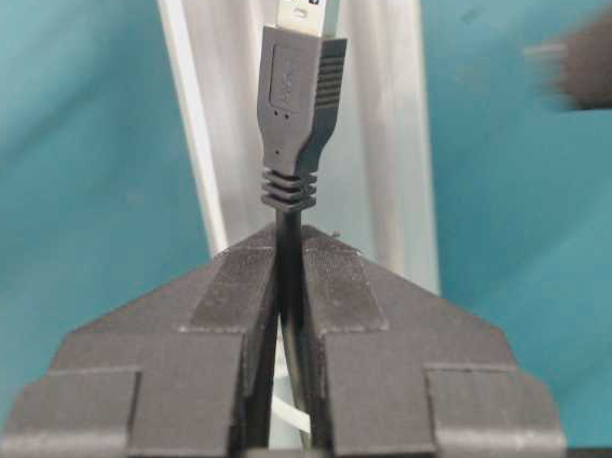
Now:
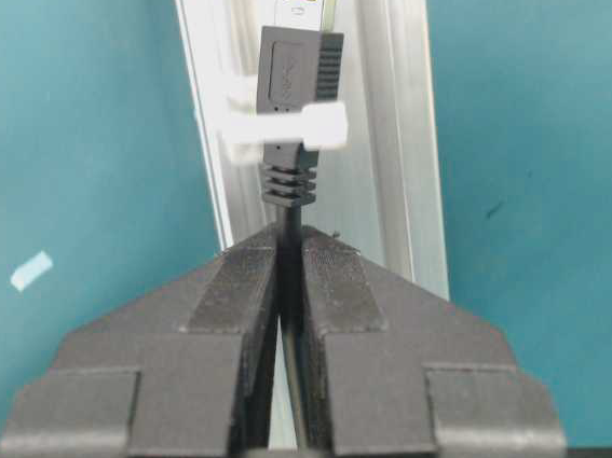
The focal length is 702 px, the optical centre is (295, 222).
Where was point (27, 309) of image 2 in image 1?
out of view
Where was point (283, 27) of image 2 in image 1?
moved
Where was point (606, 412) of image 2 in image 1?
[585, 251]
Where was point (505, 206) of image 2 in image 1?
[486, 10]
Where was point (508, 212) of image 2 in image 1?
[490, 18]
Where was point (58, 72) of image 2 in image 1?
out of view
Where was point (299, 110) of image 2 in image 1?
moved
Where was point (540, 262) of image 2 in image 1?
[522, 78]
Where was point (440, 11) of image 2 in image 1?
out of view
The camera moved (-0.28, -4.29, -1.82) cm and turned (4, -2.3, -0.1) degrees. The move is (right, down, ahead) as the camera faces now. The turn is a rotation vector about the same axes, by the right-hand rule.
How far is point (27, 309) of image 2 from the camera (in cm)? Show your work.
Same point in image 1: out of view, so can't triangulate
Depth ≈ 19.9 cm
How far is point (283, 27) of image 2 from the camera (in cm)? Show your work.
Same point in image 1: it moved, so can't triangulate
Depth ≈ 13.5 cm
